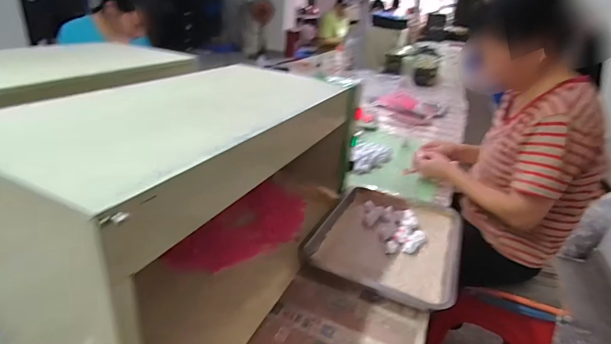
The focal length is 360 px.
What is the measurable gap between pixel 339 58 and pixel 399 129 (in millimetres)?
719

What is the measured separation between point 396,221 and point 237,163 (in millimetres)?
376

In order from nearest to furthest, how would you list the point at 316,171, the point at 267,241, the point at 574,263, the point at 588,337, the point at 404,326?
the point at 404,326, the point at 267,241, the point at 316,171, the point at 588,337, the point at 574,263

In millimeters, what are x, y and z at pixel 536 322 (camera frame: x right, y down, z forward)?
(581, 378, 896)

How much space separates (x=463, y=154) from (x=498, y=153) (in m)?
0.145

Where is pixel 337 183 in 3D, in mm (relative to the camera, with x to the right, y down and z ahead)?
(73, 27, 827)

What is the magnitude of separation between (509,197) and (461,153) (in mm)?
215

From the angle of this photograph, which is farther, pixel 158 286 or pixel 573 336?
pixel 573 336

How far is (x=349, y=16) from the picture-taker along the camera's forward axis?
6.346 feet

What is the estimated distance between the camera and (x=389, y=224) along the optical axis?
30.53 inches

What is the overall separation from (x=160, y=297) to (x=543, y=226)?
829mm

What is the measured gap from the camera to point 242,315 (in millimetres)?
530

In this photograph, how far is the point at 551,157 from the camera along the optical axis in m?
0.728

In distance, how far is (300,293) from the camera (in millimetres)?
590

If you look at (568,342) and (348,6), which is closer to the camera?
(568,342)

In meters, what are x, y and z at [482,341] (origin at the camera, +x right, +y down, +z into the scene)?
(0.703, 0.674, 1.417)

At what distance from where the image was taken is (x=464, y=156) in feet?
3.249

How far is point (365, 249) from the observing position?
2.318 ft

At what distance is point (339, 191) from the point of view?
33.63 inches

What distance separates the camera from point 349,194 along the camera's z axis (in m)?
0.845

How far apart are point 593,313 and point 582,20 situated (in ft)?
5.019

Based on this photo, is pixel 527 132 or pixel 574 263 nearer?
pixel 527 132

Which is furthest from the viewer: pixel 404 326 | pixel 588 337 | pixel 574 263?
pixel 574 263
